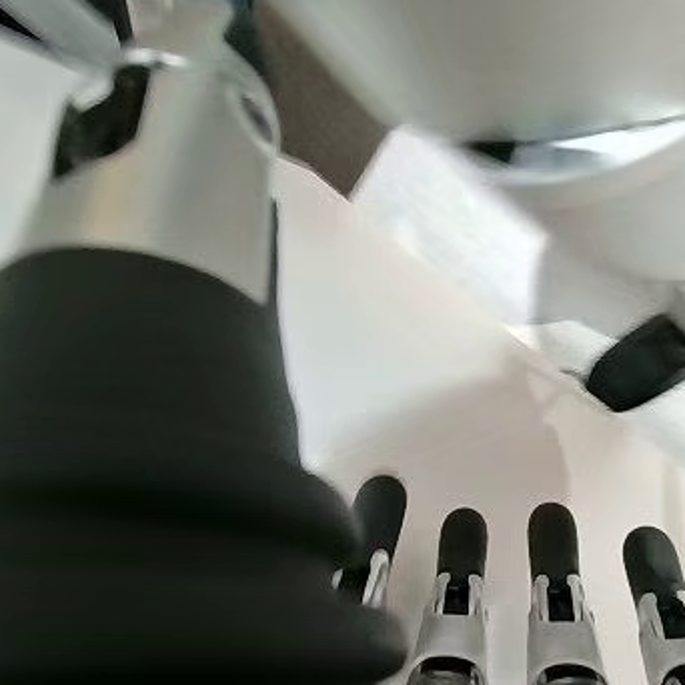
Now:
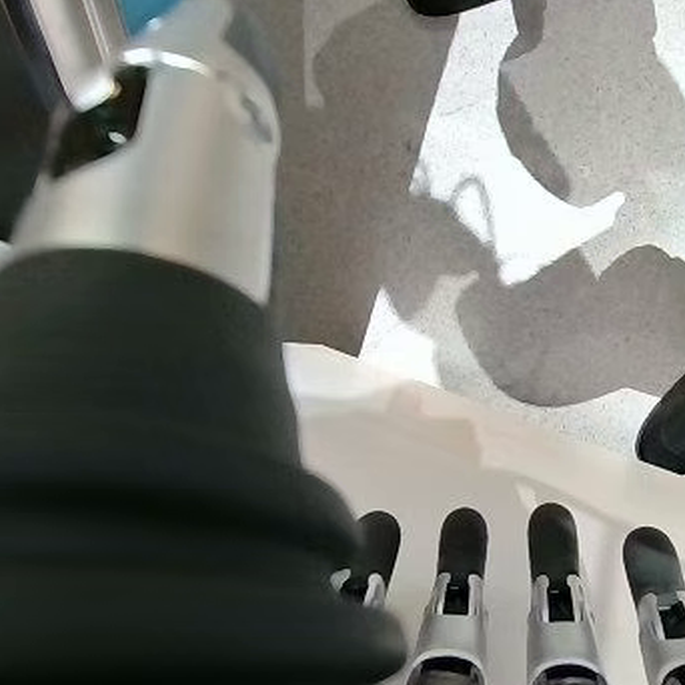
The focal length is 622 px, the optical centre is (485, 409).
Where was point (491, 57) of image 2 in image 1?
out of view
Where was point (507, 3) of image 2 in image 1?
out of view
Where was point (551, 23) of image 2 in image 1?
out of view
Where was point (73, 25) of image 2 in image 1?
out of view
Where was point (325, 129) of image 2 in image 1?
out of view
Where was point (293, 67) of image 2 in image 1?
out of view
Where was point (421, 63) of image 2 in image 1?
out of view
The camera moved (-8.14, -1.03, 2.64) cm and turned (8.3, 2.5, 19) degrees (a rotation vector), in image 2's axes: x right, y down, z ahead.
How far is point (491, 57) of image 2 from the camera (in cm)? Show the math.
Match in image 1: out of view, so can't triangulate
Depth ≈ 54.8 cm
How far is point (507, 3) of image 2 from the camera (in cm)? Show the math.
Match in image 1: out of view, so can't triangulate
Depth ≈ 54.0 cm
